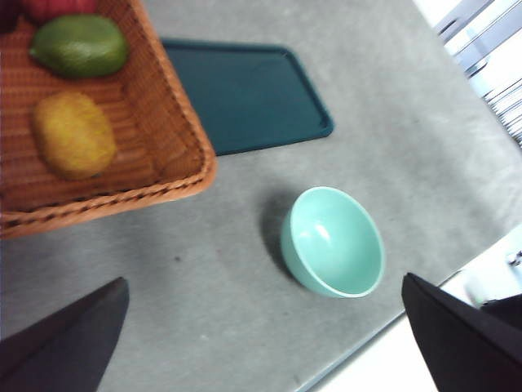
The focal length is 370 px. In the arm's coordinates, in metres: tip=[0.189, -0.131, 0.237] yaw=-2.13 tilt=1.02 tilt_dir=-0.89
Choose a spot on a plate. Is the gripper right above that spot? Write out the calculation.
Plate: at (241, 94)
Where the gripper would land: (138, 375)
Error right in the image ≈ 0.069 m
Error up in the image ≈ 0.335 m
Image right, in the arm's axes = (cos(yaw), sin(yaw)) = (cos(-2.13), sin(-2.13)) = (-0.531, -0.848)
Image up, in the arm's axes = (-sin(yaw), cos(yaw)) = (0.848, -0.531)
Move = error right * image right + error up * image up = 0.069 * (-0.531, -0.848) + 0.335 * (0.848, -0.531) = (0.247, -0.236) m
Target = tip + move = (0.189, -0.131) + (0.247, -0.236) = (0.436, -0.367) m
Length of the move = sqrt(0.247^2 + (-0.236)^2) = 0.342 m
Lined up (within 0.02 m)? 0.342 >= 0.02, so no
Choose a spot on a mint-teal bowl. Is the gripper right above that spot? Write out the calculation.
Mint-teal bowl: at (335, 242)
Where the gripper would land: (138, 375)
Error right in the image ≈ 0.198 m
Error up in the image ≈ 0.152 m
Image right, in the arm's axes = (cos(yaw), sin(yaw)) = (cos(-2.13), sin(-2.13)) = (-0.531, -0.848)
Image up, in the arm's axes = (-sin(yaw), cos(yaw)) = (0.848, -0.531)
Move = error right * image right + error up * image up = 0.198 * (-0.531, -0.848) + 0.152 * (0.848, -0.531) = (0.024, -0.249) m
Target = tip + move = (0.189, -0.131) + (0.024, -0.249) = (0.213, -0.380) m
Length of the move = sqrt(0.024^2 + (-0.249)^2) = 0.250 m
Lined up (within 0.02 m)? 0.250 >= 0.02, so no
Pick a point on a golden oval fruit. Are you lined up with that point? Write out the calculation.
Golden oval fruit: at (74, 135)
Where the gripper would land: (138, 375)
Error right in the image ≈ -0.089 m
Error up in the image ≈ 0.159 m
Image right, in the arm's axes = (cos(yaw), sin(yaw)) = (cos(-2.13), sin(-2.13)) = (-0.531, -0.848)
Image up, in the arm's axes = (-sin(yaw), cos(yaw)) = (0.848, -0.531)
Move = error right * image right + error up * image up = -0.089 * (-0.531, -0.848) + 0.159 * (0.848, -0.531) = (0.182, -0.009) m
Target = tip + move = (0.189, -0.131) + (0.182, -0.009) = (0.371, -0.140) m
Length of the move = sqrt(0.182^2 + (-0.009)^2) = 0.182 m
Lined up (within 0.02 m)? 0.182 >= 0.02, so no
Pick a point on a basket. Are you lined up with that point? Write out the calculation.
Basket: at (182, 123)
Where the gripper would land: (138, 375)
Error right in the image ≈ -0.009 m, ignoring height (the point only appears right of the landing spot because of the viewpoint)
Error up in the image ≈ 0.202 m
Image right, in the arm's axes = (cos(yaw), sin(yaw)) = (cos(-2.13), sin(-2.13)) = (-0.531, -0.848)
Image up, in the arm's axes = (-sin(yaw), cos(yaw)) = (0.848, -0.531)
Move = error right * image right + error up * image up = -0.009 * (-0.531, -0.848) + 0.202 * (0.848, -0.531) = (0.176, -0.100) m
Target = tip + move = (0.189, -0.131) + (0.176, -0.100) = (0.365, -0.231) m
Length of the move = sqrt(0.176^2 + (-0.100)^2) = 0.202 m
Lined up (within 0.02 m)? 0.202 >= 0.02, so no
